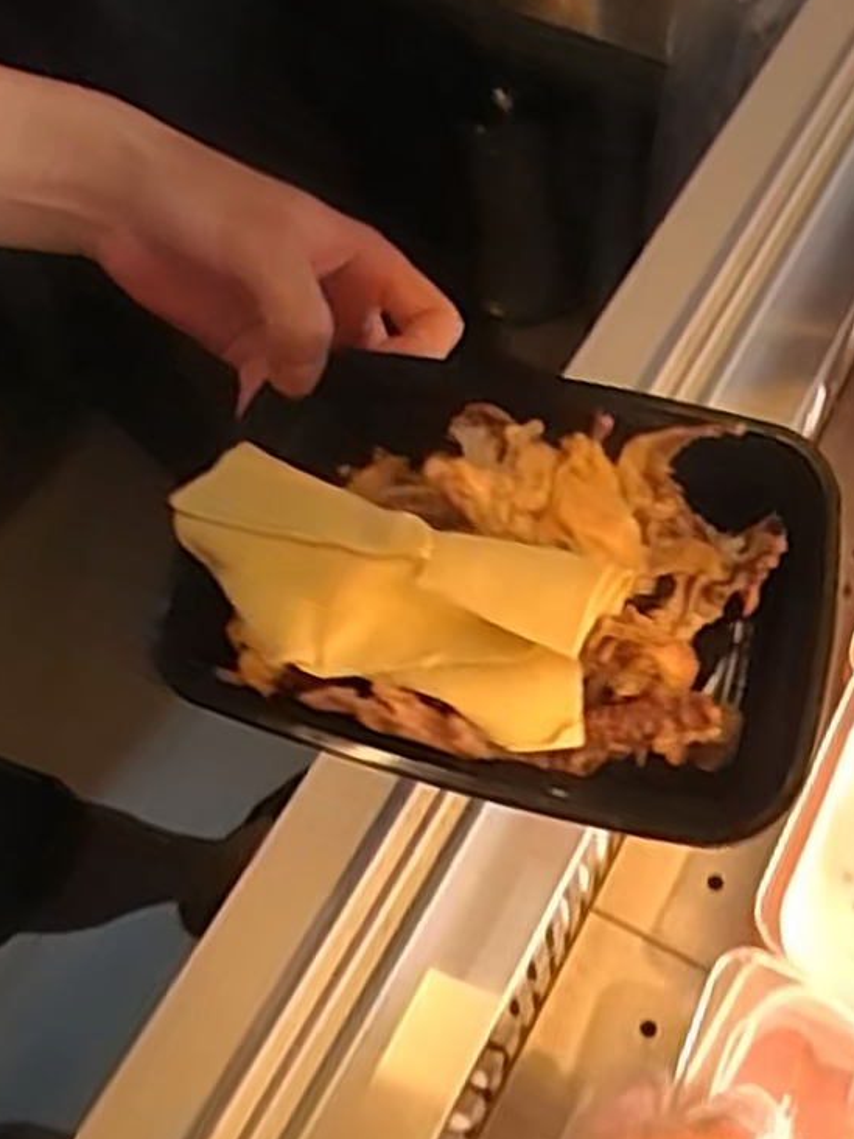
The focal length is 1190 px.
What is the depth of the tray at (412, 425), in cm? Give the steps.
Endpoints: (179, 551), (823, 717)
Physical size ≈ 21.6 cm
Size in pixels = √((823 - 179)² + (717 - 551)²) = 665 px
Distance from the camera = focal length · physical size / size in pixels = 1190 · 21.6 / 665 = 38.7 cm
